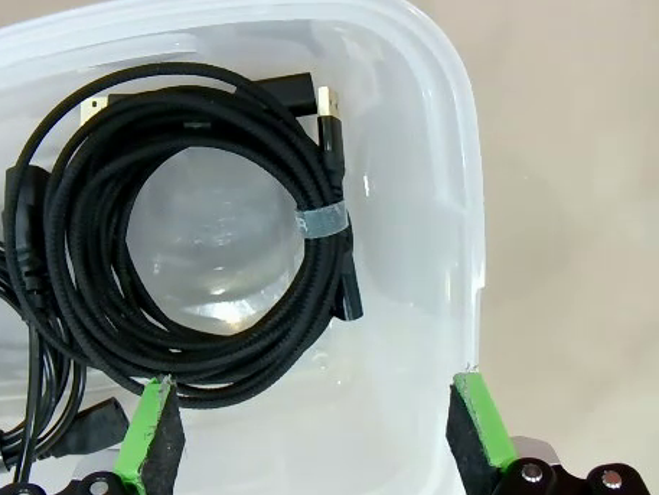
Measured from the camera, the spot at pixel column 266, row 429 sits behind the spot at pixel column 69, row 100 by 0.11 meters.
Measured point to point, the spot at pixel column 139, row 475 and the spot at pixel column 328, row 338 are 0.18 meters apart.
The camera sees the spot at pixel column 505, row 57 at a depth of 0.25 meters.
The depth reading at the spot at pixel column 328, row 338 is 0.28 meters.
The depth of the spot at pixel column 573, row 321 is 0.31 meters.
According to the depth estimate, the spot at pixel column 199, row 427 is 0.29 meters from the camera.
